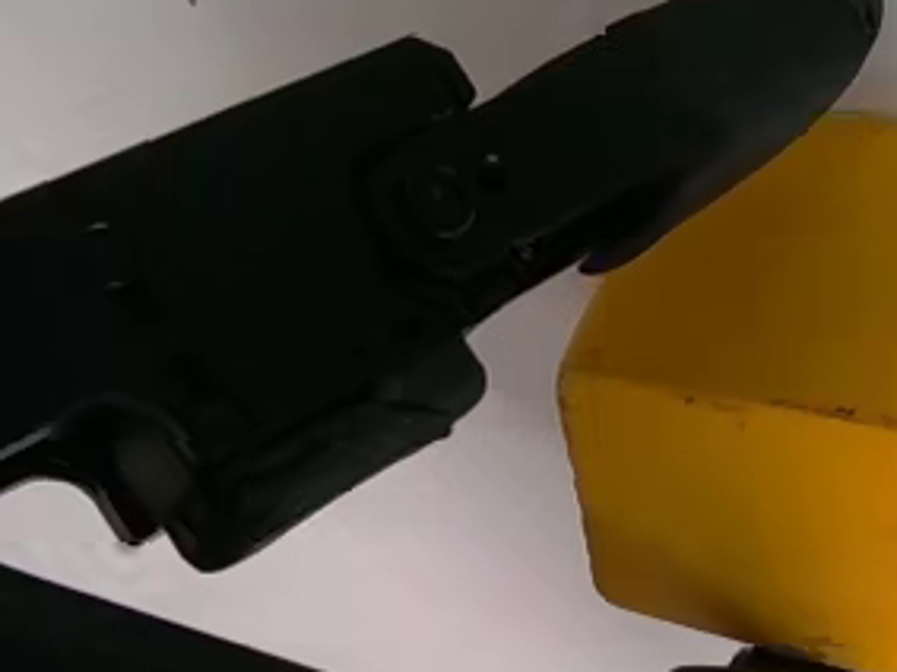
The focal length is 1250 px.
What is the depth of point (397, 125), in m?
0.09
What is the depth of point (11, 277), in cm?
7.6
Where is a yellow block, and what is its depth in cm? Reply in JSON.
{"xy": [784, 381], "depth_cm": 12.6}
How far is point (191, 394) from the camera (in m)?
0.08
